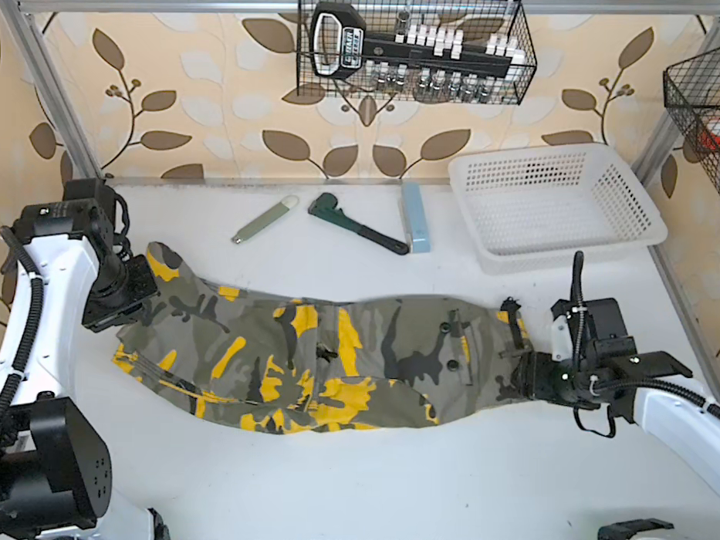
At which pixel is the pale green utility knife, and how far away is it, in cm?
(275, 212), 117.0 cm
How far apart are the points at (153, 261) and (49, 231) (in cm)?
33.0
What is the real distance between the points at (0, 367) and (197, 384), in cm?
42.8
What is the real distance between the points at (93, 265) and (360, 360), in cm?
50.3
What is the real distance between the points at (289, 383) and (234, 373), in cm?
8.9
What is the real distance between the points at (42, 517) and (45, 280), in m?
0.20
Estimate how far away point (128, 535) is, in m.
0.60
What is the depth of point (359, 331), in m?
0.97
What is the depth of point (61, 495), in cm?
44.7
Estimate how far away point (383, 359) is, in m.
0.94
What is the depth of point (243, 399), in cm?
88.0
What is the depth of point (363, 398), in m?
0.90
